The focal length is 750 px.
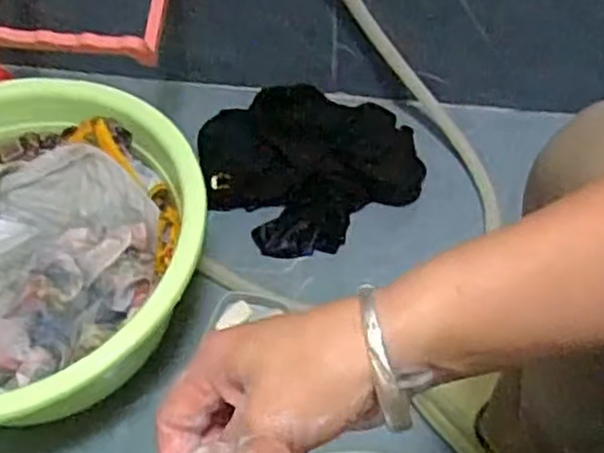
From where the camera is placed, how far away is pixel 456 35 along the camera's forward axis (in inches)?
38.19

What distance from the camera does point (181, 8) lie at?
0.985 m

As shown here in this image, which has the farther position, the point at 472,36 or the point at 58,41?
the point at 472,36

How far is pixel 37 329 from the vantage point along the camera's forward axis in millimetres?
713

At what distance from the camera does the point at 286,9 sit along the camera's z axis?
3.189ft

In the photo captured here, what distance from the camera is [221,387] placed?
12.45 inches

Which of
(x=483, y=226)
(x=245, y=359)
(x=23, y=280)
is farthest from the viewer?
(x=483, y=226)

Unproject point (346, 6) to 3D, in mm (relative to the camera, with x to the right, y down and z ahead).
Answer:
(57, -278, 954)

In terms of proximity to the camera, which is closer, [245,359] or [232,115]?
[245,359]

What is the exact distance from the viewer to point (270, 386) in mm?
296

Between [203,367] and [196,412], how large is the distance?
0.075 ft

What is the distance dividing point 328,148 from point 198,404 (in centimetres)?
65.9

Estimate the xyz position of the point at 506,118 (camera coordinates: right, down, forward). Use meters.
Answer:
(0.279, -0.147, 1.026)

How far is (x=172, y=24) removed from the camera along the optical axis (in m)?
1.010

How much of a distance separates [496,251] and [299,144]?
0.665 meters

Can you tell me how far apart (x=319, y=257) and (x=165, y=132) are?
234mm

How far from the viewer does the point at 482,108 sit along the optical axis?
3.387 feet

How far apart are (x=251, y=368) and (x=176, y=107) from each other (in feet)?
2.833

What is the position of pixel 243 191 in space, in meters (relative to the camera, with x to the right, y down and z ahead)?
(-0.073, -0.043, 0.936)

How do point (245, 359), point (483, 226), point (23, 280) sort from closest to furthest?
1. point (245, 359)
2. point (23, 280)
3. point (483, 226)

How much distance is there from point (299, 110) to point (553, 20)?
1.096 feet

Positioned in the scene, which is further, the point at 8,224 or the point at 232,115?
the point at 232,115

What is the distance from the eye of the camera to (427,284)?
30.6 cm
